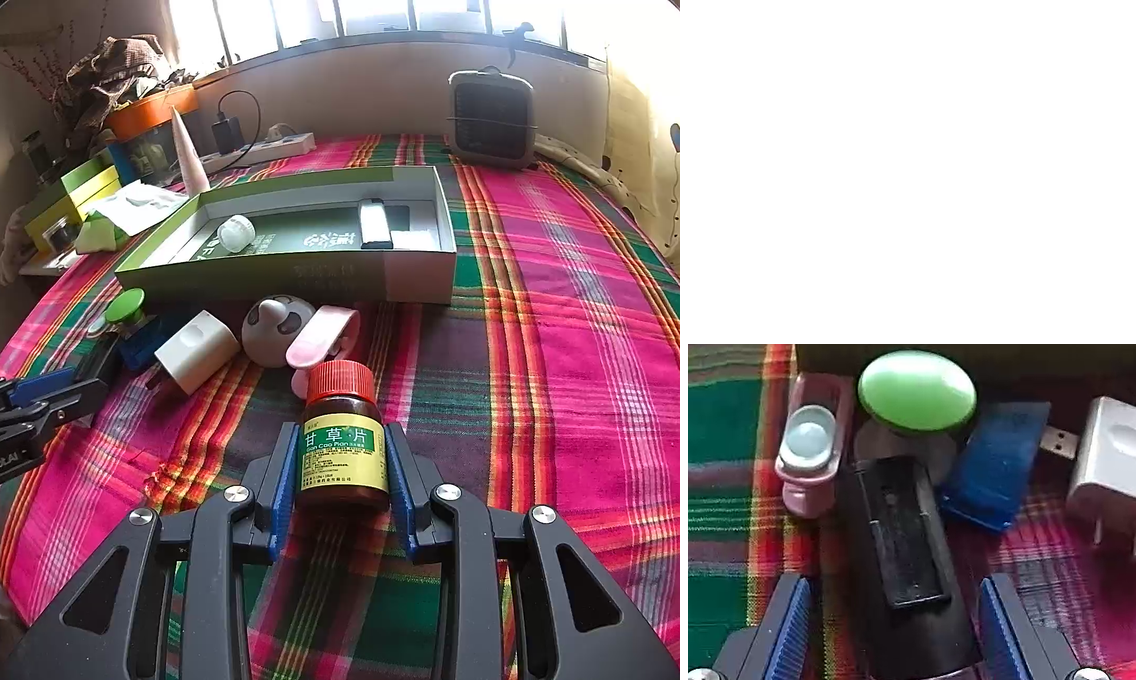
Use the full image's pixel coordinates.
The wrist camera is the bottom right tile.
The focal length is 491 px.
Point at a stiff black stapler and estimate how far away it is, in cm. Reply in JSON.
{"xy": [907, 563], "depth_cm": 11.3}
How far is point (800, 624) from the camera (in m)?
0.105
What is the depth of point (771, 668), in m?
0.082
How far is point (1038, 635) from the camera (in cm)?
9.0
